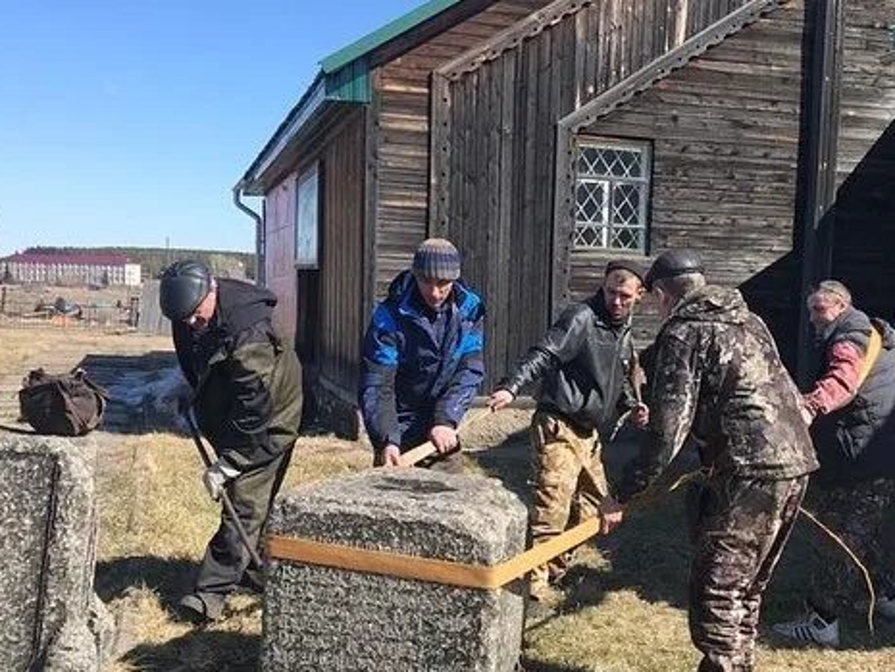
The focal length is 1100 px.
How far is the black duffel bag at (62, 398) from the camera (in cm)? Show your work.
Endpoints: (17, 400), (106, 400)
Physical size ~ 32.8 cm
Size in pixels = 106 - 17 = 89 px
Distance = focal length * physical size / size in pixels = 1100 * 32.8 / 89 = 405.4 cm
